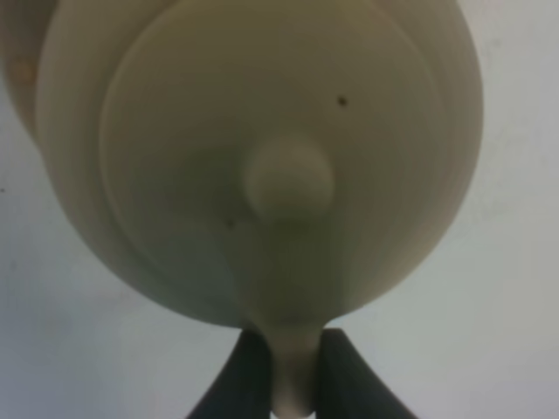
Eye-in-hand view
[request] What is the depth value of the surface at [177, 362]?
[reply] Around 8.0in
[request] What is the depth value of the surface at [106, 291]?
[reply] Around 7.1in
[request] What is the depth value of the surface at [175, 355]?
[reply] Around 8.0in
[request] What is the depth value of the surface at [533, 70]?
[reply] Around 6.5in
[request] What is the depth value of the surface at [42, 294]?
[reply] Around 6.9in
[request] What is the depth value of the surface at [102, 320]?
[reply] Around 7.4in
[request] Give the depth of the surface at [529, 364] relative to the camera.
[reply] Around 9.6in
